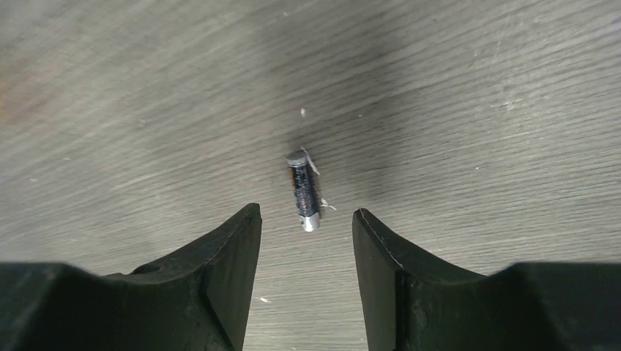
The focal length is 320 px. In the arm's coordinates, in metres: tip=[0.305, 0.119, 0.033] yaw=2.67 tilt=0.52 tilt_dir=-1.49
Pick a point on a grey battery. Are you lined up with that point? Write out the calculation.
Grey battery: at (307, 202)
Going straight down, the gripper lands at: (313, 199)
Offset right in the image ≈ -0.003 m
Offset up in the image ≈ -0.003 m
Image right, in the arm's axes = (cos(yaw), sin(yaw)) = (cos(2.67), sin(2.67)) = (-0.891, 0.454)
Image up, in the arm's axes = (-sin(yaw), cos(yaw)) = (-0.454, -0.891)
Move = offset right × image right + offset up × image up = -0.003 × (-0.891, 0.454) + (-0.003) × (-0.454, -0.891) = (0.004, 0.001) m
Goal = tip + move = (0.305, 0.119) + (0.004, 0.001) = (0.309, 0.120) m
Length of the move = √(0.004² + 0.001²) = 0.004 m
Lined up (within 0.02 m)? 0.004 < 0.02, so yes
